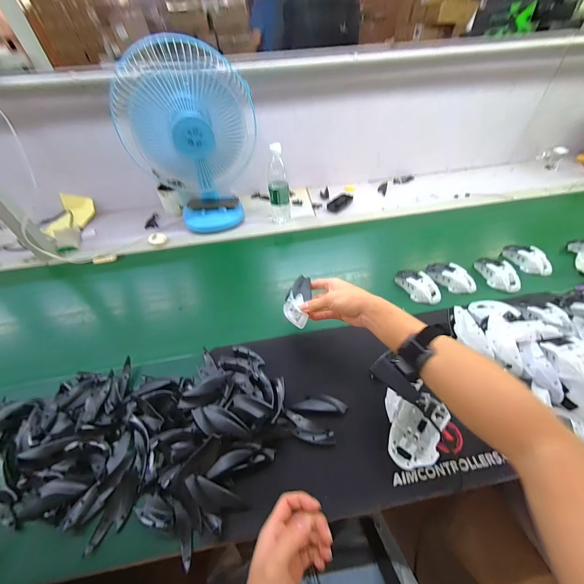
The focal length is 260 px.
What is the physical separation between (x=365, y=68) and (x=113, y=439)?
1.169 metres

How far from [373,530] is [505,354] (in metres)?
0.393

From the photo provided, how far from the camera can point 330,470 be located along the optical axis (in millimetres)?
415

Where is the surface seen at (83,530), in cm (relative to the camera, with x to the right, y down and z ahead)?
(-28.9, 33.1, 36.1)

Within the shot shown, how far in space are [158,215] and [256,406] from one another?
831 millimetres

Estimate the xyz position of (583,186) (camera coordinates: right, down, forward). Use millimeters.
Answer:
(1044, -376, 932)

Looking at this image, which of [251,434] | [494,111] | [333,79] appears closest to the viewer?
[251,434]

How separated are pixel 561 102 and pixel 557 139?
0.508 feet

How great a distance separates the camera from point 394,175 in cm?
108.4

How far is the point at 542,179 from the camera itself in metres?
1.019

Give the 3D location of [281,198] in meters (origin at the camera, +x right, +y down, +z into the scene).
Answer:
(-0.033, -0.295, 0.822)

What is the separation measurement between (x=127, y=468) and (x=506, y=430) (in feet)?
1.691

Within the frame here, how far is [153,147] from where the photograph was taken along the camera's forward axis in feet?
2.207

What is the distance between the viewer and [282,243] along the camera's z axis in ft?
4.211

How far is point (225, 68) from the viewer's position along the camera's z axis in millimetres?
594

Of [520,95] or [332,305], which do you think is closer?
[332,305]

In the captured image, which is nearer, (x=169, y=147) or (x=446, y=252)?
(x=169, y=147)

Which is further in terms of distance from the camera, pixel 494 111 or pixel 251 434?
pixel 494 111

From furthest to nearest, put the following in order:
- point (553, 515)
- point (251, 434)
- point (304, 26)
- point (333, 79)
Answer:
point (304, 26) → point (333, 79) → point (251, 434) → point (553, 515)

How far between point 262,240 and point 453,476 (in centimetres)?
113.5

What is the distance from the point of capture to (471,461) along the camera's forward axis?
0.400 meters

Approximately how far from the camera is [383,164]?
1.071 m

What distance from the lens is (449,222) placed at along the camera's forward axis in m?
1.431
